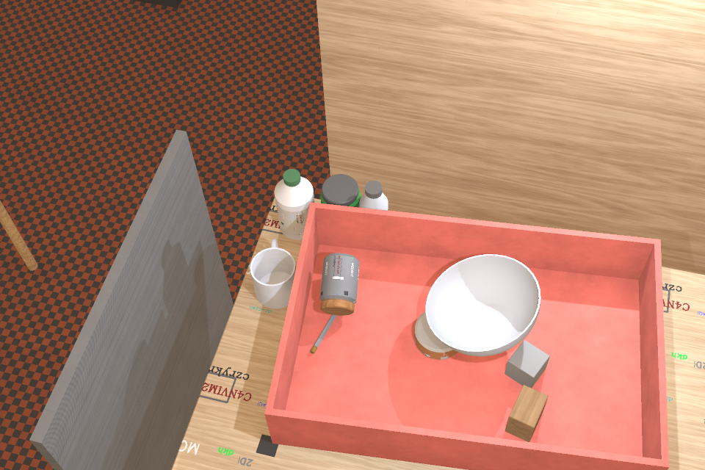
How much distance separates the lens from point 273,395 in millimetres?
1431

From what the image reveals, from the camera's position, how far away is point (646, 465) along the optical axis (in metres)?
1.359

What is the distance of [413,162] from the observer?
2196 mm

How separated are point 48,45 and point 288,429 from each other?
7.139 feet

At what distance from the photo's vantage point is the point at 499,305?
5.193 ft

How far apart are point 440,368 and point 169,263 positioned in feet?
1.864

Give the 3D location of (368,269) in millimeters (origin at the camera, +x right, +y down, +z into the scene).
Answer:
(29, 62, 1691)

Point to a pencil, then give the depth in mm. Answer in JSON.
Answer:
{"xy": [323, 333], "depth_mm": 1611}

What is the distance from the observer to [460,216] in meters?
2.323

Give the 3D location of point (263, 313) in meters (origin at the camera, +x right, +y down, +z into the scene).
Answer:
(-0.158, 0.139, 1.649)

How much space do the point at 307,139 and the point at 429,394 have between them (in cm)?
149.3

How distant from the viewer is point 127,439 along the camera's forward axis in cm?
175.0

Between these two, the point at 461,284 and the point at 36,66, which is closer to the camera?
the point at 461,284

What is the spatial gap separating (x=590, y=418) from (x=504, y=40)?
2.438ft

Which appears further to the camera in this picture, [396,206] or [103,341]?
[396,206]

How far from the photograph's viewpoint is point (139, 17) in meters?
3.236

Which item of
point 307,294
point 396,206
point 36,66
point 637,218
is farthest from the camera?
point 36,66

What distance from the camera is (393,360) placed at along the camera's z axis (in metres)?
1.588

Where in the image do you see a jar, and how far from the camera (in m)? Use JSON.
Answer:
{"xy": [339, 284], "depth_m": 1.587}
